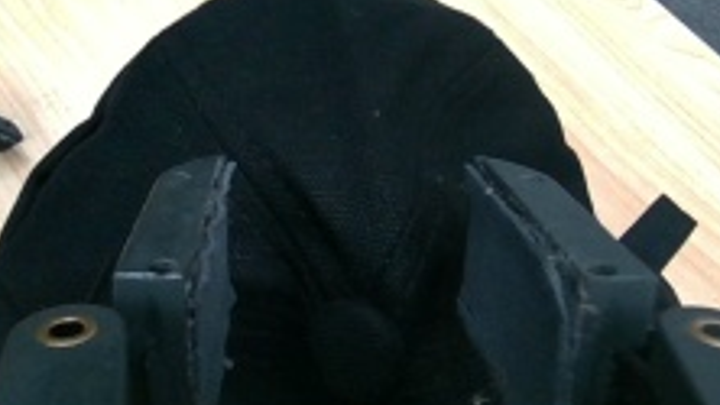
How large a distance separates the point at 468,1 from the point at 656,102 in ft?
0.440

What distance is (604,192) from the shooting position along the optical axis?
0.427 m

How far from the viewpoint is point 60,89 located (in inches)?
16.08

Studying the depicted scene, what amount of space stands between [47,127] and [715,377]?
1.311 ft

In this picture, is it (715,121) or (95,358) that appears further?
(715,121)

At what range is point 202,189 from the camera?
92mm

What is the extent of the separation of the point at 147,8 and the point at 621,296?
424mm

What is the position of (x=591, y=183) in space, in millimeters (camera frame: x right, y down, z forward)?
(134, -12, 429)

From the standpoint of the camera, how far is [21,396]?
5.7cm

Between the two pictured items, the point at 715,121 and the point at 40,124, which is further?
the point at 715,121

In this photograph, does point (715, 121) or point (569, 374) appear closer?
point (569, 374)

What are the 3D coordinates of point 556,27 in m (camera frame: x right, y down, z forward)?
(0.128, -0.116, 0.475)

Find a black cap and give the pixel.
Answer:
(332, 85)

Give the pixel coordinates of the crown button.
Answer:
(348,341)

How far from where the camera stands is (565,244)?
3.17 inches

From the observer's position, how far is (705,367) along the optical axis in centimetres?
6.6

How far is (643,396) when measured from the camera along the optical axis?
7.2 cm

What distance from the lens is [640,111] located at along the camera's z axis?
0.454 metres
